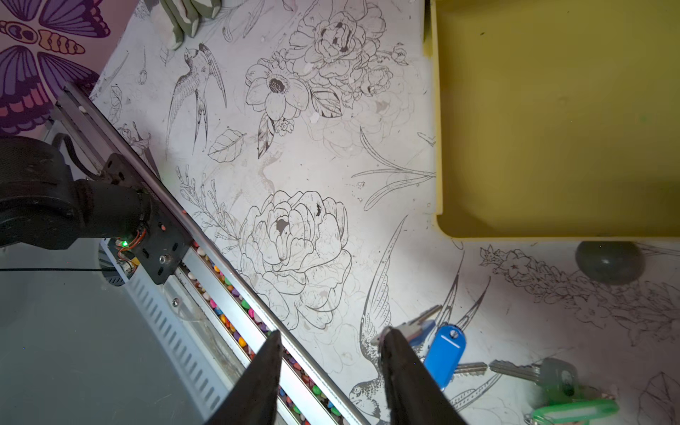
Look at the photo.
* **axial distance tip to the metal rail @ x=220, y=264:** 6.3 inches.
* **the metal rail @ x=220, y=264 sideways distance from gripper:** Left: 5.4 inches.
